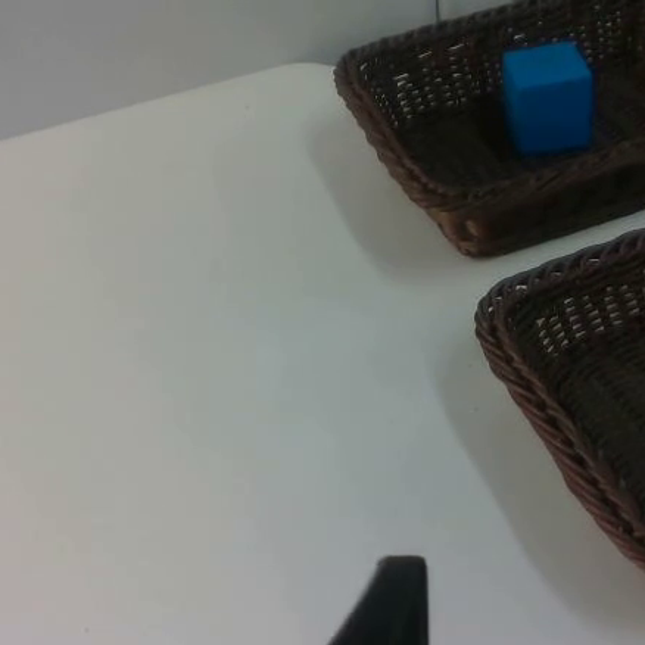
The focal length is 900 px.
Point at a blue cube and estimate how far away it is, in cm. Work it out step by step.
Location: (545, 96)
Edges: (504, 105), (594, 93)
Apparent size = sqrt((594 - 504)**2 + (105 - 93)**2) = 91 px
Actual size ~ 5.9 cm
Distance from the camera = focal length * actual size / apparent size = 900 * 5.9 / 91 = 58.4 cm
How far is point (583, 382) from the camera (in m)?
0.495
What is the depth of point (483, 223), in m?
0.539
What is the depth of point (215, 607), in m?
0.432
